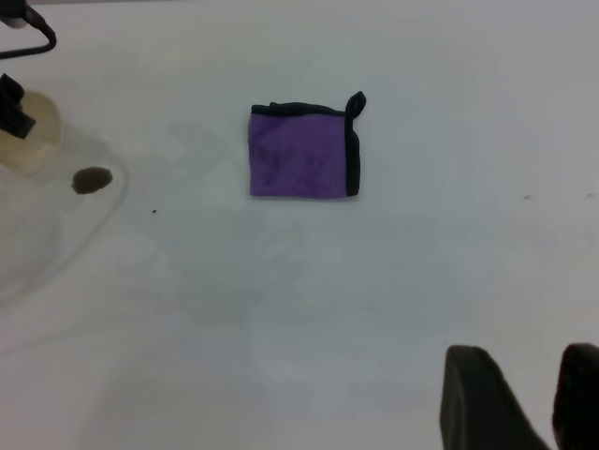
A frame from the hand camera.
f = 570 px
- the rag @ (301, 155) grasp width (cm): 11.8
- sensor-to-rag @ (301, 155) distance (cm): 60.1
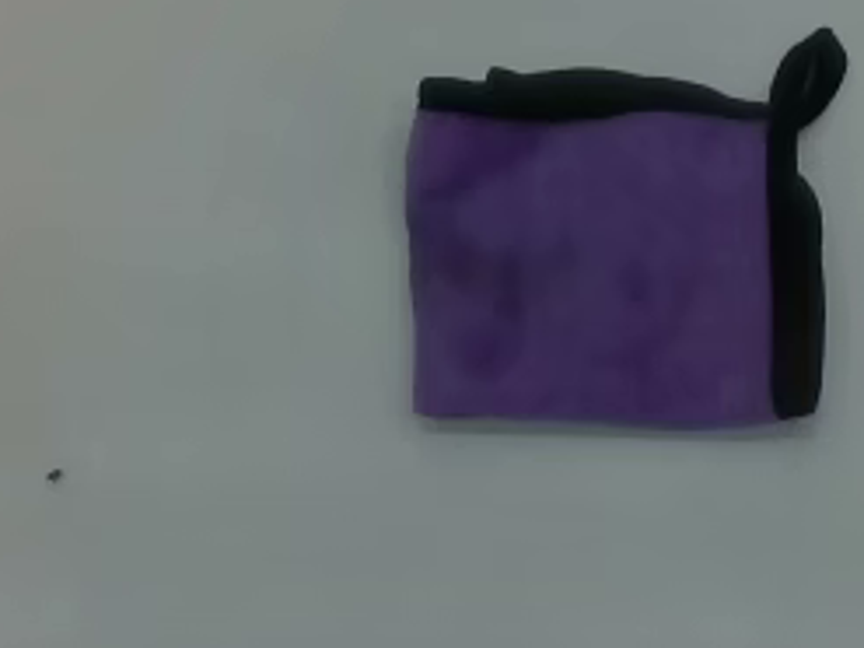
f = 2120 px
- sensor-to-rag @ (606, 260) distance (cm): 60.3
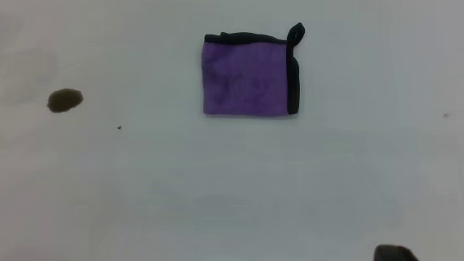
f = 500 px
- sensor-to-rag @ (248, 75) distance (cm): 60.4
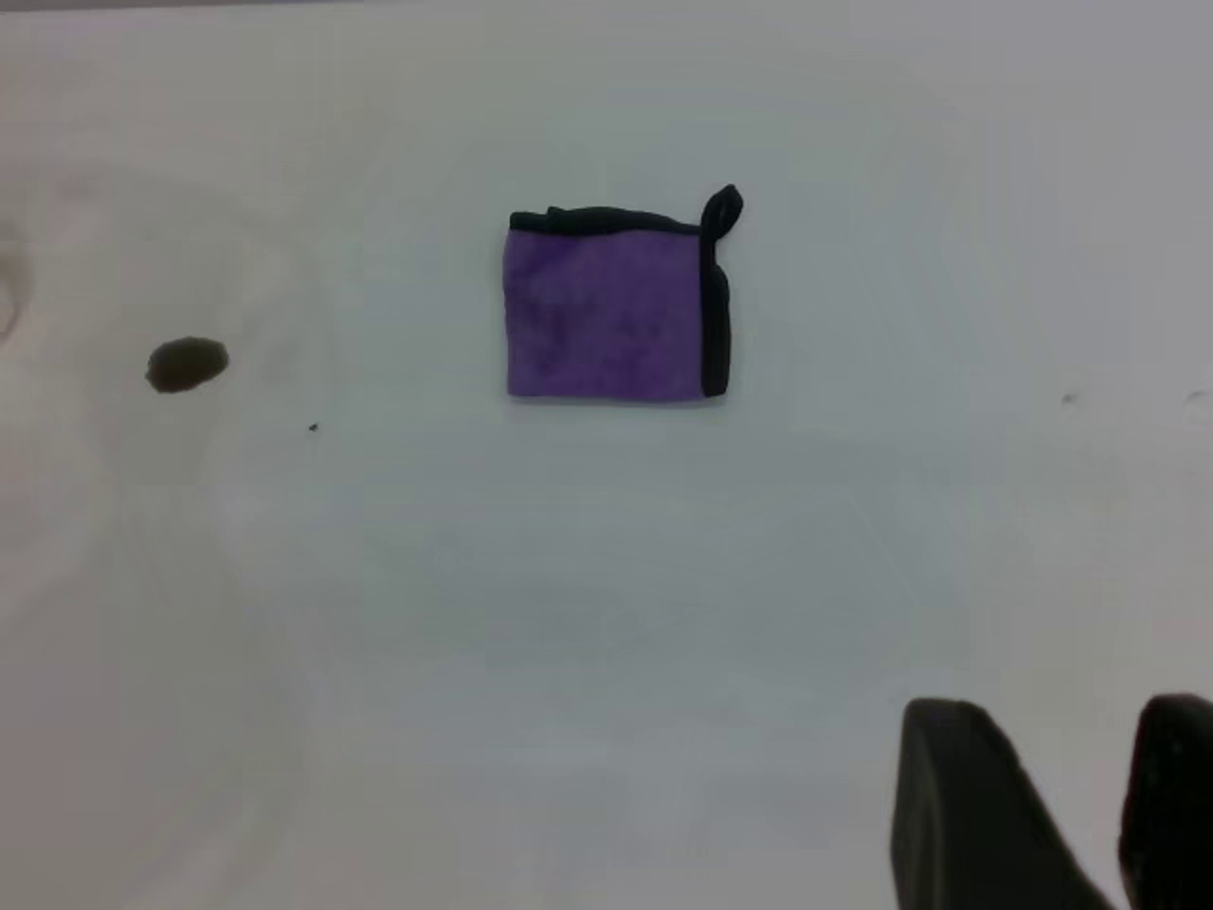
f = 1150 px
- sensor-to-stain @ (186, 364) distance (cm): 60.5
